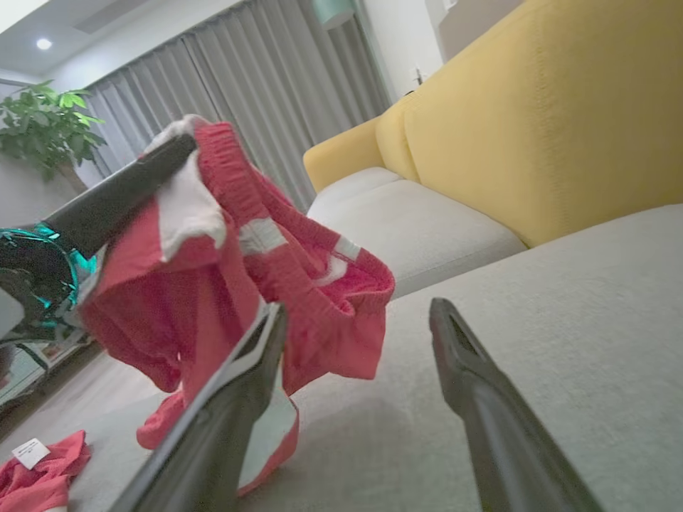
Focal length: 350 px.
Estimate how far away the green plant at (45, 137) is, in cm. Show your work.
Actual span ≈ 66.3 cm
Edge pixels: (36, 171), (58, 92)
Span in pixels = √((58 − 36)² + (171 − 92)²) = 82 px
Distance = focal length × actual span ÷ span in pixels = 350 × 66.3 ÷ 82 = 283.0 cm
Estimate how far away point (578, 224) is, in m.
0.56
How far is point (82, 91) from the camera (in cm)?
321.2
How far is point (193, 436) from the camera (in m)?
0.07
